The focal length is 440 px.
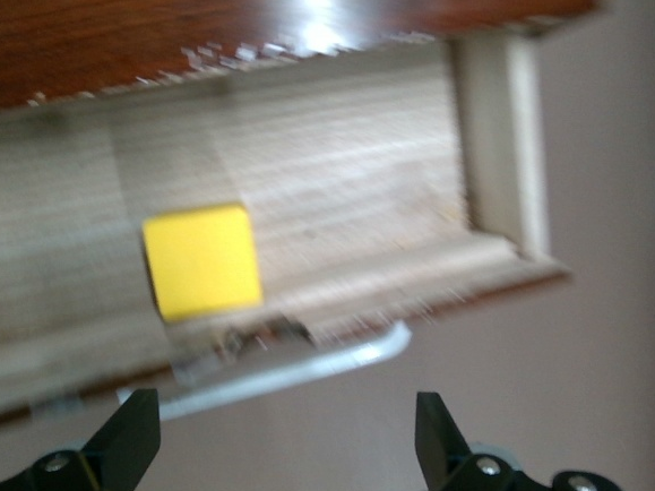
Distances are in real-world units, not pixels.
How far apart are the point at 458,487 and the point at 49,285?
0.768 feet

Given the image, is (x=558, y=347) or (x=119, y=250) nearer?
(x=119, y=250)

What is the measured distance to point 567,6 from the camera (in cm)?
18.4

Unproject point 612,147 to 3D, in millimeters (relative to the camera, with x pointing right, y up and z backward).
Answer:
(291, 100, -447)

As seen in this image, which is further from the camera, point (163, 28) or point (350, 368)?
point (350, 368)

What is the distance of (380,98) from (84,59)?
6.32 inches

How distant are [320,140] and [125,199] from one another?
115 millimetres

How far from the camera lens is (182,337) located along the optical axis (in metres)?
0.217

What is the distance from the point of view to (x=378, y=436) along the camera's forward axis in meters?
0.438

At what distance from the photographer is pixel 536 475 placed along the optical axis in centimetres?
48.8

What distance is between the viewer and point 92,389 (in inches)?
7.46

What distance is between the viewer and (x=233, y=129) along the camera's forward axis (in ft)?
0.798

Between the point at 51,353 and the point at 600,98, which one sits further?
the point at 600,98

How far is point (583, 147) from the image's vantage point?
439mm

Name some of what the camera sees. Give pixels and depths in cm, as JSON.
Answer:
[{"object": "handle", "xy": [295, 367], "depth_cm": 25.4}, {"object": "block", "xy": [203, 260], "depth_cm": 22.8}]

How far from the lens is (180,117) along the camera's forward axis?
236 millimetres

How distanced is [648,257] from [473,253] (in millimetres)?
349

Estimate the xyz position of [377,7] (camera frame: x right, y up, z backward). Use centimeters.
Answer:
(1.9, 9.1, -16.6)
